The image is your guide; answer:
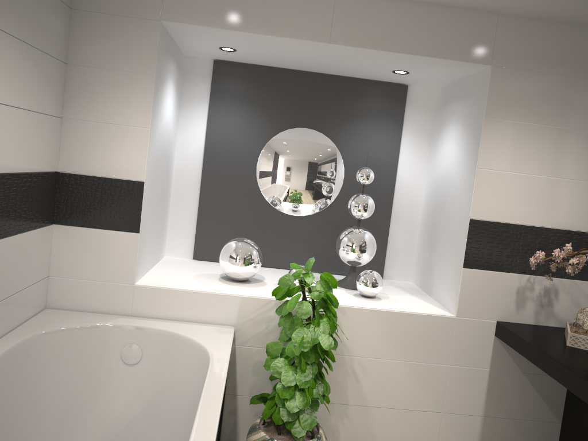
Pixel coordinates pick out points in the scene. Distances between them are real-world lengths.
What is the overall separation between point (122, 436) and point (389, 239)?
6.93 feet

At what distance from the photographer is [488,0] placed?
2.59 metres

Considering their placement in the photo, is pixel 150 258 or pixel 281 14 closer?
pixel 281 14

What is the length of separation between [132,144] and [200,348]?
1109 millimetres

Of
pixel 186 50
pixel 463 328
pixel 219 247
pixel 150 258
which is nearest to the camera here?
pixel 463 328

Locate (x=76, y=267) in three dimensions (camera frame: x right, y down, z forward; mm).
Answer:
(-1161, 338, 2712)

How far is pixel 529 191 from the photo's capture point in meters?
2.83

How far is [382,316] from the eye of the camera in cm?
283

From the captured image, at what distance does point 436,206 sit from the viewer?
3377 millimetres

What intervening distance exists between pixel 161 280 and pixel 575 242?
235cm

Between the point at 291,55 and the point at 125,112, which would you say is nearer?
the point at 125,112

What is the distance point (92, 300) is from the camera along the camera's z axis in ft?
8.95

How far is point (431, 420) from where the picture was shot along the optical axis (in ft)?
9.51

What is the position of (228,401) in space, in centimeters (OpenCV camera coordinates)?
(-36, 110, 282)

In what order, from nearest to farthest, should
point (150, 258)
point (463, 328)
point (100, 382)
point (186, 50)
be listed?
point (100, 382), point (463, 328), point (150, 258), point (186, 50)

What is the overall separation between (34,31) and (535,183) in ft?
8.65

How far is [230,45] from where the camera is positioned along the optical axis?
3021mm

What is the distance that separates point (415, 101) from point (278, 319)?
1.84 metres

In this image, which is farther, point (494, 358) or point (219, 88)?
point (219, 88)

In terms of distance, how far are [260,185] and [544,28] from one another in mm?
1961

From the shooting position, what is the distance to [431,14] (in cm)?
273

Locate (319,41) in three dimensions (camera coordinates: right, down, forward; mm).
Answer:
(136, -860, 2699)

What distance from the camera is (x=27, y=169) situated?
91.4 inches
